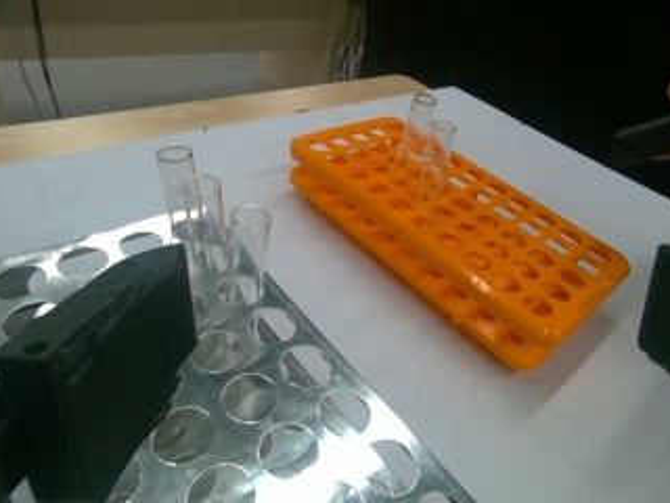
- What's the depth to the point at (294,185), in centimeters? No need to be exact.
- 37 cm.
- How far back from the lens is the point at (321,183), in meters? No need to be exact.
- 0.36 m.
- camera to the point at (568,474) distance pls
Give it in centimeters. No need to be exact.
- 23 cm.
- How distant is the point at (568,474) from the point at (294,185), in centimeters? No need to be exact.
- 27 cm.
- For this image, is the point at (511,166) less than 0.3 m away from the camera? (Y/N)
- N.
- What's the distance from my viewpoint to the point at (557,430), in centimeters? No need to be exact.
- 25 cm.
